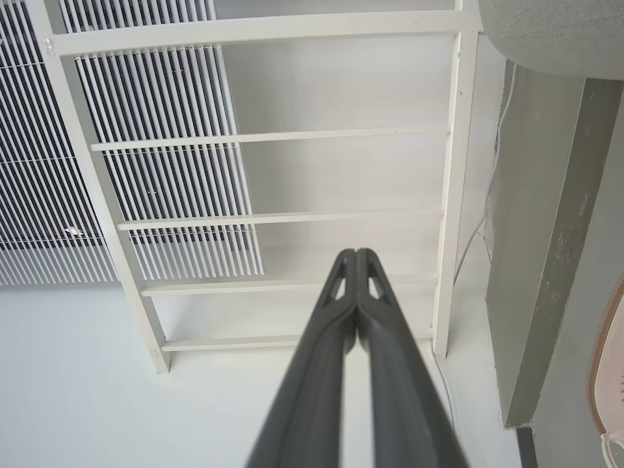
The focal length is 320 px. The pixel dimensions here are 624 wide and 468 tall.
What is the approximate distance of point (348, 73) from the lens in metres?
0.875

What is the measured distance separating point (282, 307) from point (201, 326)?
0.260 meters

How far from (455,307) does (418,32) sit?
77.2 centimetres

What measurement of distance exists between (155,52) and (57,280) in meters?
0.910

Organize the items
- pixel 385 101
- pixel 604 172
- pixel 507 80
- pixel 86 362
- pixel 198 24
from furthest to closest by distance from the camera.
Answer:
pixel 86 362 > pixel 385 101 > pixel 507 80 > pixel 198 24 > pixel 604 172

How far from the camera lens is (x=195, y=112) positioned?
2.651ft

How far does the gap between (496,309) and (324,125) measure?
0.746 meters

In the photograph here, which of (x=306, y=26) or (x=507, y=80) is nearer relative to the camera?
(x=306, y=26)

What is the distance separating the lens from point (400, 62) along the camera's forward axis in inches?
33.37

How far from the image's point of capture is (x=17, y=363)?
1.111 metres

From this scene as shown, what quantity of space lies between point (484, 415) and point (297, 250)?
75.3 centimetres

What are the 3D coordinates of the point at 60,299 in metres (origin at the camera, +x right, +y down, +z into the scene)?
(-0.877, 0.231, 1.181)

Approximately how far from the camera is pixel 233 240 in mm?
950

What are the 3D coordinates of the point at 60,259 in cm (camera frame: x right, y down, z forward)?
(-85.1, 8.5, 114.7)

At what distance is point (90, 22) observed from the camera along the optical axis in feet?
2.437

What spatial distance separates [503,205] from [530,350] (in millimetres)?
378

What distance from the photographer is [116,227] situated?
87.3 centimetres

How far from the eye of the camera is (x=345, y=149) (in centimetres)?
95.8

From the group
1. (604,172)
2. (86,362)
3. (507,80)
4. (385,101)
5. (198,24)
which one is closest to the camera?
(604,172)

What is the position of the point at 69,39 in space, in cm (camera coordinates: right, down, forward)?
(-48.8, -39.3, 66.4)

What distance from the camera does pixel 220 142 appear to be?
77.6 centimetres

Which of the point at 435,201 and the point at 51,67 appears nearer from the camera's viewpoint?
the point at 51,67

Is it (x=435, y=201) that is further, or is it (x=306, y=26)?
(x=435, y=201)
